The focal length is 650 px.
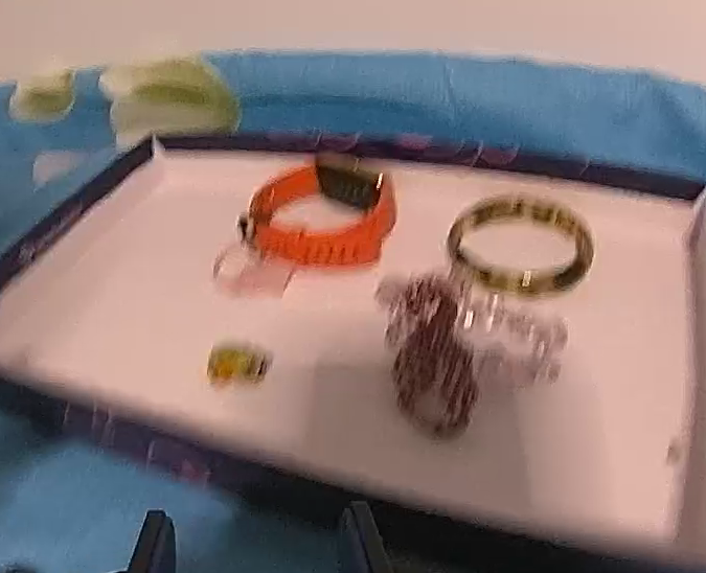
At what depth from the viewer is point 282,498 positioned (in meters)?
0.17

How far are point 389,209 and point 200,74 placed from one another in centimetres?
21.5

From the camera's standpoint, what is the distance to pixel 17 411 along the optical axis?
0.707 feet

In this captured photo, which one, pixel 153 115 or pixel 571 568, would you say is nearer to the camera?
pixel 571 568

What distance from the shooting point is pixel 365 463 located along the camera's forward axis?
19.2cm

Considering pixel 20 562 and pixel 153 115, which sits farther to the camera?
pixel 153 115

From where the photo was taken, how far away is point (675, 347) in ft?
0.71

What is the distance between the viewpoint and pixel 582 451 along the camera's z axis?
0.613 ft

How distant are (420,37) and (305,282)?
0.19 meters

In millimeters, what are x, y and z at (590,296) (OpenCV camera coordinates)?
(94, 2, 243)

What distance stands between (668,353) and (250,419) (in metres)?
0.15

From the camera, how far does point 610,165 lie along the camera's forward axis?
0.874 ft

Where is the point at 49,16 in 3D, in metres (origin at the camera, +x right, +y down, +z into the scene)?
(-0.239, -0.234, 0.457)

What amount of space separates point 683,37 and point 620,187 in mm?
116

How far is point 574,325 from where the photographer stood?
230 millimetres

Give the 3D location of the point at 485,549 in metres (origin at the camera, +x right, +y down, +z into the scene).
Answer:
(0.034, 0.063, 0.146)

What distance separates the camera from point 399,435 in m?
0.20

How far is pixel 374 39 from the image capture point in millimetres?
378

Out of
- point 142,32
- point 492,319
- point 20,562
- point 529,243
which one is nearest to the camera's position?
point 20,562

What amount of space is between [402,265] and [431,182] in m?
0.05

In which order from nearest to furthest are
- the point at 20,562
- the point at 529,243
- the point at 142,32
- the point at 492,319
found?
the point at 20,562 → the point at 492,319 → the point at 529,243 → the point at 142,32

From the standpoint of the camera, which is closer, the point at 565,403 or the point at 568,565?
the point at 568,565

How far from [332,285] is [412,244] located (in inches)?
1.66
